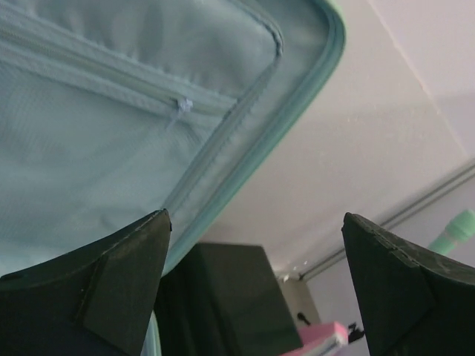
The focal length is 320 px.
- Passing an item from the spot of the luggage located at column 126, row 101 to the spot of the zip located at column 33, row 44, which image direction does it move: right or left?
- left
- After a quarter turn clockwise of the image, which of the luggage located at column 126, row 101 or the zip located at column 33, row 44 lies closer to the left edge?
- the luggage
- Between the luggage located at column 126, row 101 and the image centre, which has the larger pixel x-coordinate, the centre or the object?
- the centre
- In the camera image, if the gripper moves a little to the right, is it moving away from or toward the zip located at column 33, row 44?
- away from
